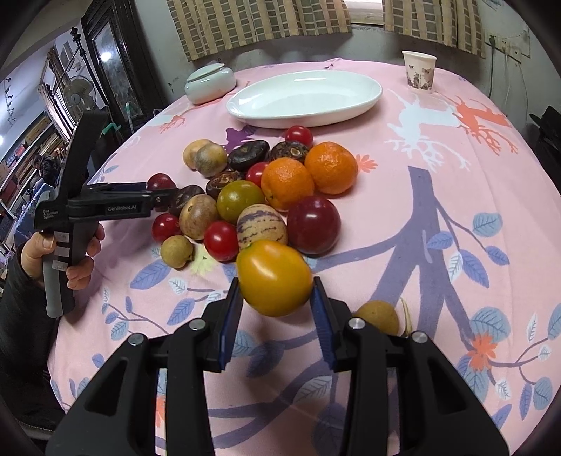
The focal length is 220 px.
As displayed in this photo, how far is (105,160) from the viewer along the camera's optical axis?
1397 millimetres

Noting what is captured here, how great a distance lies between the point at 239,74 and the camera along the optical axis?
1.879ft

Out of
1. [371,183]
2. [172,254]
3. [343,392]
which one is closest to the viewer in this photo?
[343,392]

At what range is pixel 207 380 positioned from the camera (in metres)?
0.113

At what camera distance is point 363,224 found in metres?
0.162

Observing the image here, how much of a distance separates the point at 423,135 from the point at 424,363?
268 millimetres

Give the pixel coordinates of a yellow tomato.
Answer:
(274,276)

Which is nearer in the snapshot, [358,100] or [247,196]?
[247,196]

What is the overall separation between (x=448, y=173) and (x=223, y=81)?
1.694ft

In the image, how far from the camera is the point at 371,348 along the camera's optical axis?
60 mm

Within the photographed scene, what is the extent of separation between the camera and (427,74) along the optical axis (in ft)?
0.827

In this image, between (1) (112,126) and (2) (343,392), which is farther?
(1) (112,126)

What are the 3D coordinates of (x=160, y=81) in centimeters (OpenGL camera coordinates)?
(-86.6, 109.2, -113.8)

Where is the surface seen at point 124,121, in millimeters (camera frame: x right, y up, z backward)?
(-1238, 868, -1251)

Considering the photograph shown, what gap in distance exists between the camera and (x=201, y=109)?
0.419 metres

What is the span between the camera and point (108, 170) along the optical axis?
1.180 ft

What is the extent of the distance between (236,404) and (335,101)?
1.289 ft

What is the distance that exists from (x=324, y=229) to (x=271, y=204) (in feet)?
0.186
